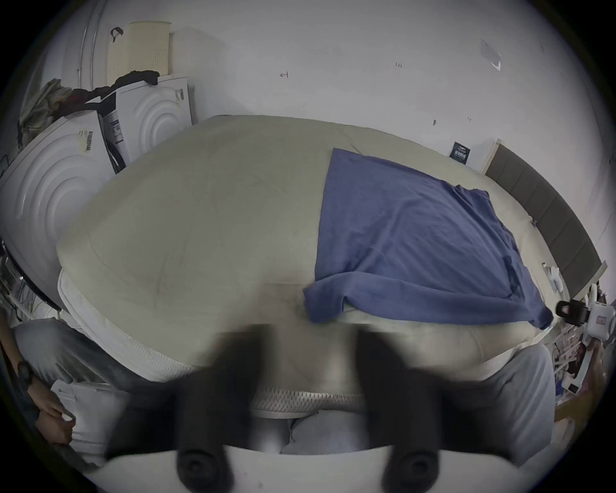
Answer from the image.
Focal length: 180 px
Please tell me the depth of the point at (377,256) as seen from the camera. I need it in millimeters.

Close to 240 millimeters.

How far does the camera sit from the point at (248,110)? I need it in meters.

0.90 meters.

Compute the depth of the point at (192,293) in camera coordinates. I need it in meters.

That's 0.18 meters.

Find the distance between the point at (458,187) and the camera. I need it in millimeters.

I'd say 425 millimeters.

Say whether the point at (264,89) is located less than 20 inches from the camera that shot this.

No.

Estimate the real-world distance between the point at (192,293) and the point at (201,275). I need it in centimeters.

The distance is about 3 centimeters.

